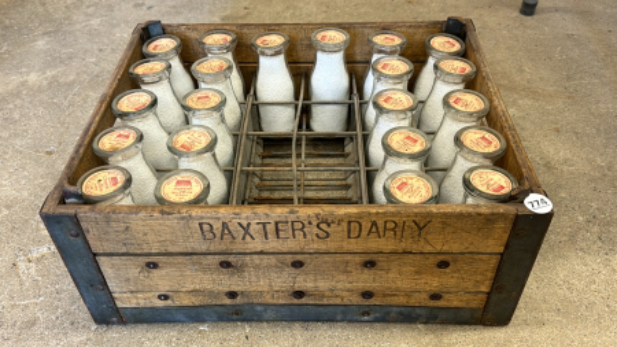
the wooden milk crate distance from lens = 0.597 m
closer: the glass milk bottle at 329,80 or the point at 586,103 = the glass milk bottle at 329,80
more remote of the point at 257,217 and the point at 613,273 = the point at 613,273
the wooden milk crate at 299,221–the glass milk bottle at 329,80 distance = 0.273 m
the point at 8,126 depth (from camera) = 1.023 m
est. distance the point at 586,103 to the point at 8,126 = 0.859 m
